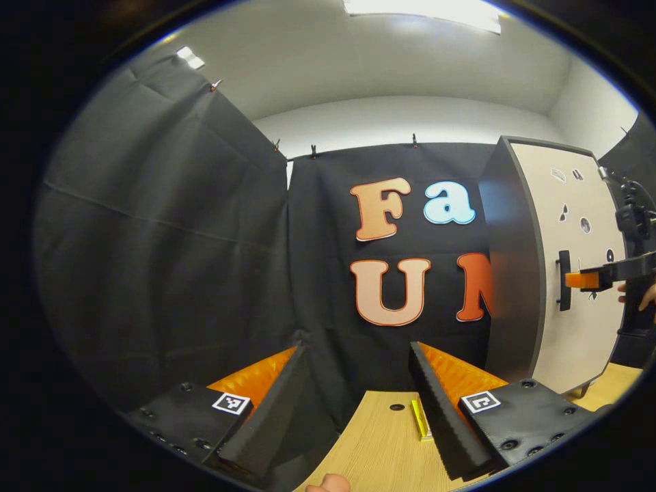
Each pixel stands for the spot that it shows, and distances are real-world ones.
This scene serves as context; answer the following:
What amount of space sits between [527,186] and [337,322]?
0.92 metres

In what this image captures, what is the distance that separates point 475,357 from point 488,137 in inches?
73.19

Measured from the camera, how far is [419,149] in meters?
0.97

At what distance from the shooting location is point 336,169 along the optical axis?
1110mm

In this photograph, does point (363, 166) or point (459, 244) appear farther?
point (363, 166)

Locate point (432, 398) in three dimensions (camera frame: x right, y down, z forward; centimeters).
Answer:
(5.0, 9.0, 7.6)

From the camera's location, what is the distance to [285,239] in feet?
3.38

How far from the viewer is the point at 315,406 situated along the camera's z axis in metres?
0.77

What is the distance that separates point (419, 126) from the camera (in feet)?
4.77

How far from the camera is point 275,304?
0.87 meters

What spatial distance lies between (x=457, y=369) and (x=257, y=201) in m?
0.92

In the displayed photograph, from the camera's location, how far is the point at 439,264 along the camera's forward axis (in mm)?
794

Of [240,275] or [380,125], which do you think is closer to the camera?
[240,275]

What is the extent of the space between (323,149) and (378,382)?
5.045 feet

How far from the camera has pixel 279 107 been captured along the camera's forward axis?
77.68 inches

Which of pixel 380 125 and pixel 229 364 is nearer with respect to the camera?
pixel 229 364

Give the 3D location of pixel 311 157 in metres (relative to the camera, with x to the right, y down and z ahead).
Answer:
(-0.109, -0.571, 1.156)

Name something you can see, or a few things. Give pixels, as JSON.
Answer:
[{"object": "wooden table", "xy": [379, 444]}, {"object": "cabinet", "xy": [565, 296]}]
